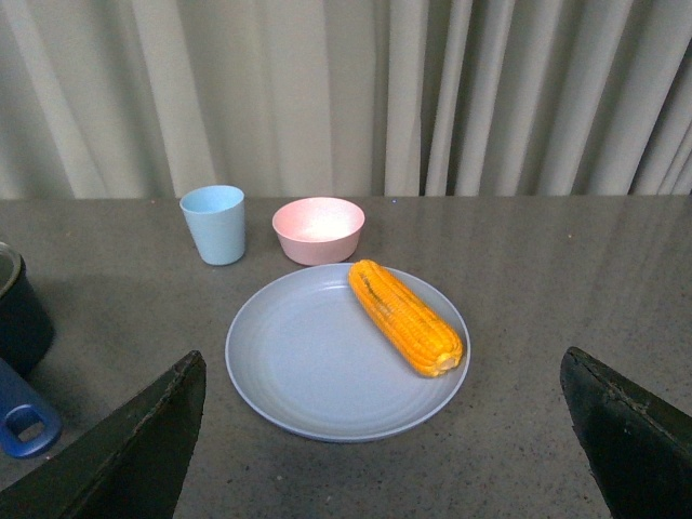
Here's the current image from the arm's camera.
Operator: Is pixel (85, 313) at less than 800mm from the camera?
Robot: Yes
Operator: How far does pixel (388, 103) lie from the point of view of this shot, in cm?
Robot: Its depth is about 63.8cm.
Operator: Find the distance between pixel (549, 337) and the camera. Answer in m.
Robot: Somewhere near 0.441m.
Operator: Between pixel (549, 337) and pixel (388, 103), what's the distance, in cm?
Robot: Straight line: 40.0cm.
